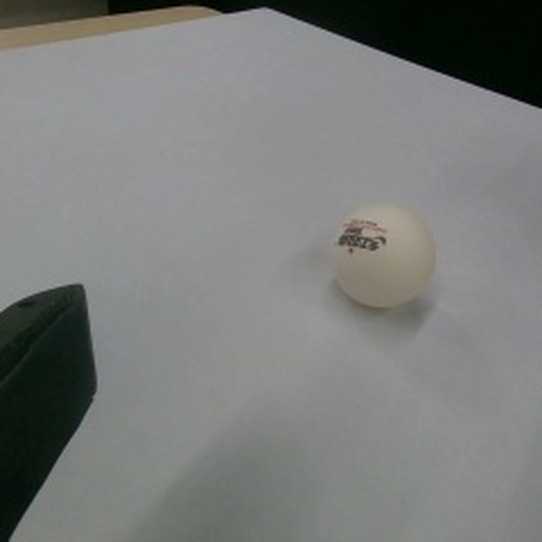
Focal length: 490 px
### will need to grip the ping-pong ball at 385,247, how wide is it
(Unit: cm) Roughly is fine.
Around 4 cm.

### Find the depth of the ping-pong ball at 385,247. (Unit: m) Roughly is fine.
Around 0.17 m.

